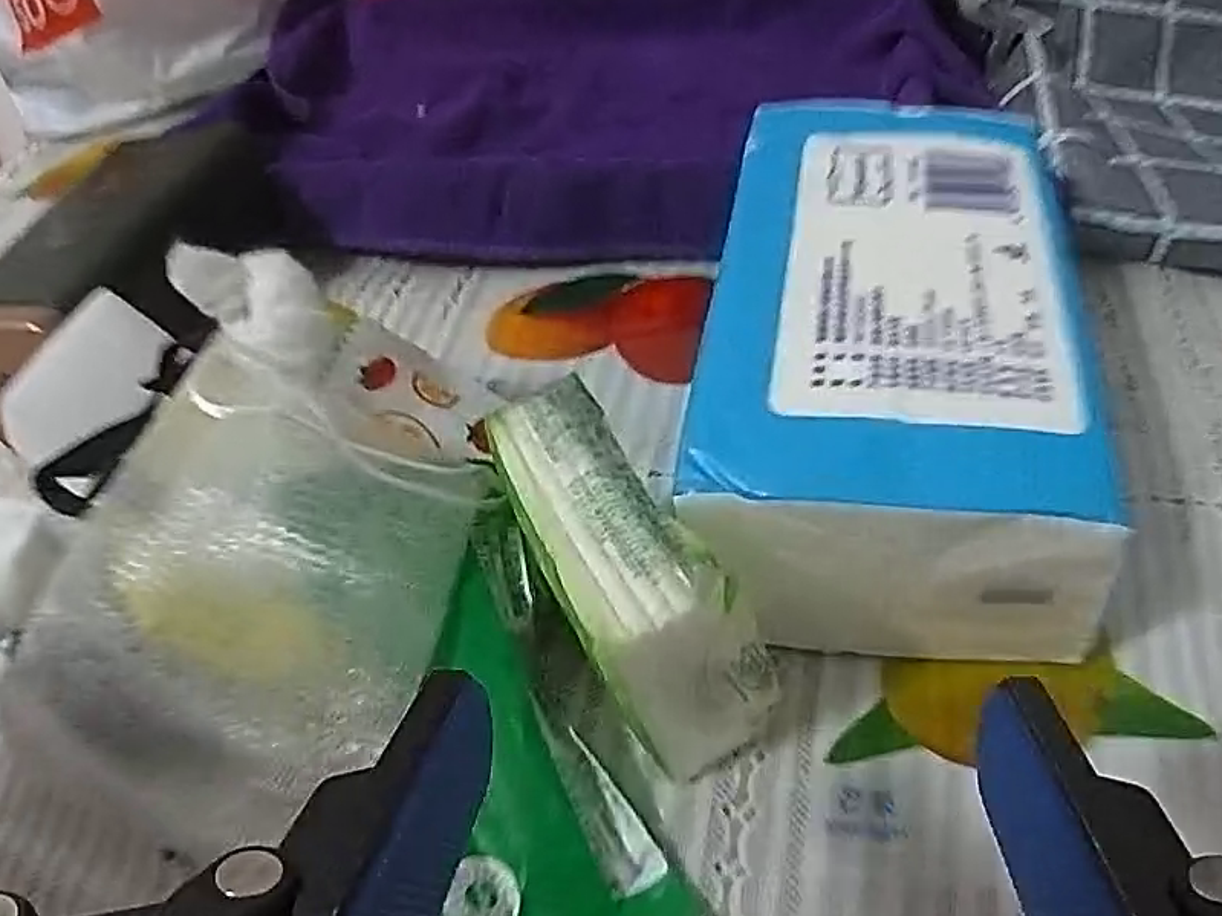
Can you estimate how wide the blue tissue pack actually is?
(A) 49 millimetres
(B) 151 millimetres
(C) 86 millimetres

C

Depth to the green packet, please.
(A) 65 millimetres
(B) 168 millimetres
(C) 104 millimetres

B

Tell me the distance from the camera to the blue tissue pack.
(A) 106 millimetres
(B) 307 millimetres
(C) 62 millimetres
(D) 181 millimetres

D

